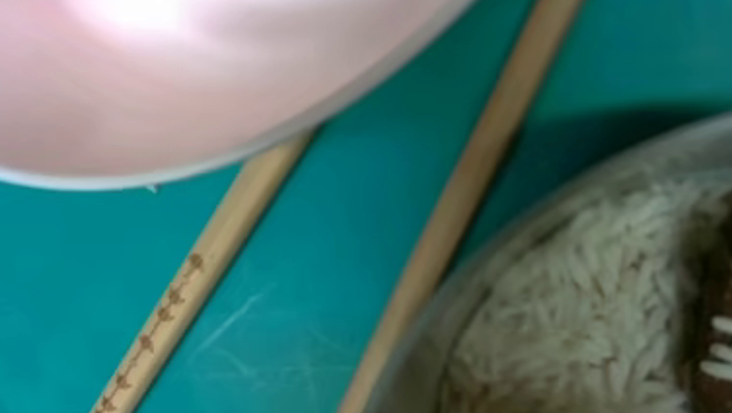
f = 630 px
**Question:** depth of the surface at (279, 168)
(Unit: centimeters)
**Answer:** 11.8 centimeters

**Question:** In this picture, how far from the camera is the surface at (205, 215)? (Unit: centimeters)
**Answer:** 12.5 centimeters

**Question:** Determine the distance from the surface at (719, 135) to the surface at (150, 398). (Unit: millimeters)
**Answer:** 120 millimeters

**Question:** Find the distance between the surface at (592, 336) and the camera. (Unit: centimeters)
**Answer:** 9.5 centimeters

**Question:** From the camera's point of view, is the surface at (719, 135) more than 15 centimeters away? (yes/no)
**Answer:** no

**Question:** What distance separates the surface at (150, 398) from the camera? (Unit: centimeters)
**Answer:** 13.6 centimeters

